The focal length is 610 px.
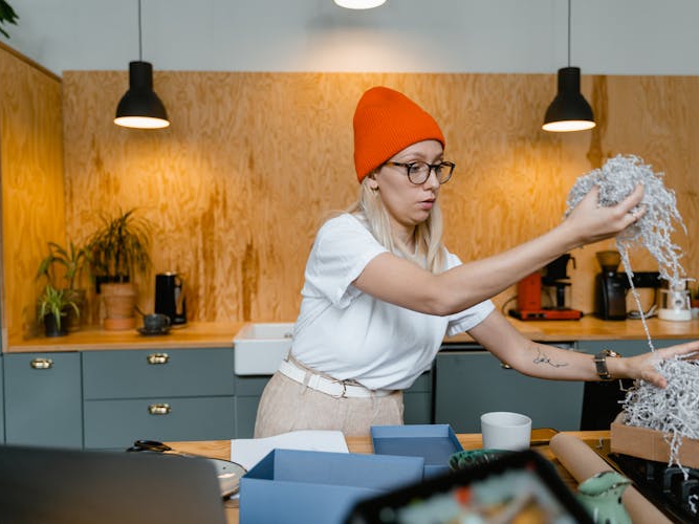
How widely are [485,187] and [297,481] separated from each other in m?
2.79

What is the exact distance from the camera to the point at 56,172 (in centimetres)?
324

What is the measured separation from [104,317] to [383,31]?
2.19m

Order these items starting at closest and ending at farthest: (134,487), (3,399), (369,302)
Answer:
1. (134,487)
2. (369,302)
3. (3,399)

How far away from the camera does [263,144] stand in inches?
134

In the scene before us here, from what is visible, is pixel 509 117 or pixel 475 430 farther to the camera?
pixel 509 117

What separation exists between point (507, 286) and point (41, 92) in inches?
109

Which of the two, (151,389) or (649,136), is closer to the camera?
(151,389)

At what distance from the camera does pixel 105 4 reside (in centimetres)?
336

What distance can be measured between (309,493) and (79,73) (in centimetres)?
313

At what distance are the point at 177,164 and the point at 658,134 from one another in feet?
9.09

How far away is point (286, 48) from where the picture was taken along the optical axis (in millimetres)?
3416

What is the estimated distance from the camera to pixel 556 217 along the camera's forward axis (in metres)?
3.54

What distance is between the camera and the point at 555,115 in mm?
3033

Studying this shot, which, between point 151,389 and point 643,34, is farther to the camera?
point 643,34

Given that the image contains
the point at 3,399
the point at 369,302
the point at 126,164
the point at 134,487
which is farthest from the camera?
the point at 126,164

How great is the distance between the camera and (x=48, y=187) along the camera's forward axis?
314 centimetres

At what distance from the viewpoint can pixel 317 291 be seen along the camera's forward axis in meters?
1.66

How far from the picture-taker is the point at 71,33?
3.35m

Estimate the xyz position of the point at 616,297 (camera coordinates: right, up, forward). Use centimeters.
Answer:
(147, -19, 333)

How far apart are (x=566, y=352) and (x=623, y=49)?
268cm

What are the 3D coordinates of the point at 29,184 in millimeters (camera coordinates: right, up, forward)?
(-1541, 372, 2945)

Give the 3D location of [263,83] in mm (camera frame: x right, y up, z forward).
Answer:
(-477, 993, 3380)
